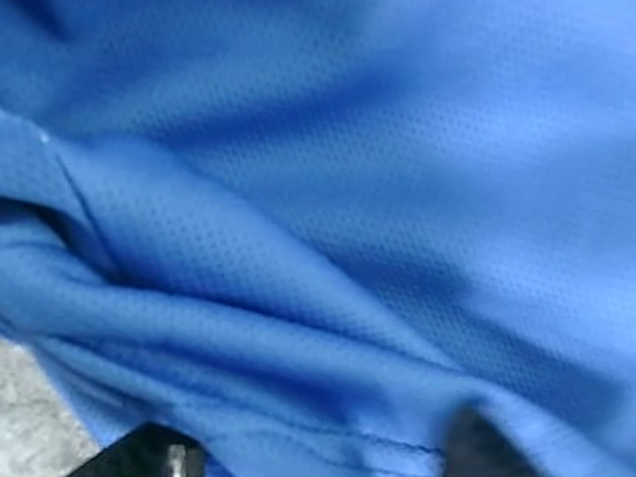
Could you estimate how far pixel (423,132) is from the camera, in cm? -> It's about 12.3 centimeters away.
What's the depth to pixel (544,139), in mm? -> Somewhere near 126 millimeters.
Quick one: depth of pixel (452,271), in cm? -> About 12.8 centimeters.
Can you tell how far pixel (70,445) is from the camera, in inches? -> 5.1 inches, roughly.
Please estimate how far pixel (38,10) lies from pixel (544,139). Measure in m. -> Roughly 0.086 meters.
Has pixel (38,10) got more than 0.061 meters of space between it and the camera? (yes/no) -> Yes
